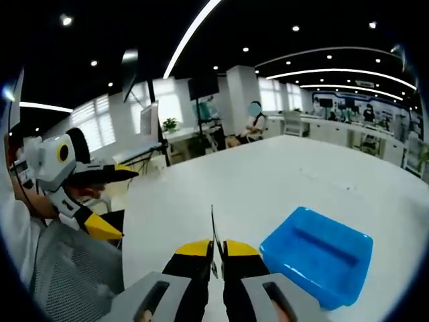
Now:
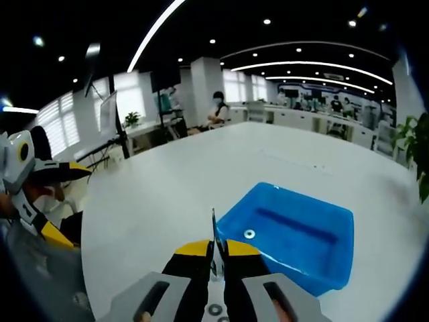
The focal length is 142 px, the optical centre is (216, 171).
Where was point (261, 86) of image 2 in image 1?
[296, 95]
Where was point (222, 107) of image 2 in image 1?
[259, 117]
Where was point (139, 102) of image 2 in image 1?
[176, 108]
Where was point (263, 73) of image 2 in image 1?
[297, 81]
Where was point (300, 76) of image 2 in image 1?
[333, 84]
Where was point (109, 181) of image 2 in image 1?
[152, 188]
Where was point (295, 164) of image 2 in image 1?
[331, 185]
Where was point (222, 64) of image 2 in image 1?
[257, 72]
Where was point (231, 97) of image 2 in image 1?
[268, 106]
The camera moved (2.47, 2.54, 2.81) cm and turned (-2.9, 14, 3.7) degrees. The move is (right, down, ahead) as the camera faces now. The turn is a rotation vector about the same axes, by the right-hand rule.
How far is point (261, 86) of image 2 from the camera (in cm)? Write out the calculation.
Same point in image 1: (296, 95)
Lens distortion: too large to triangulate
Estimated depth ≈ 522.1 cm
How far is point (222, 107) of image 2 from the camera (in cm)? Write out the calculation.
Same point in image 1: (259, 117)
Lens distortion: too large to triangulate
Estimated depth ≈ 215.0 cm
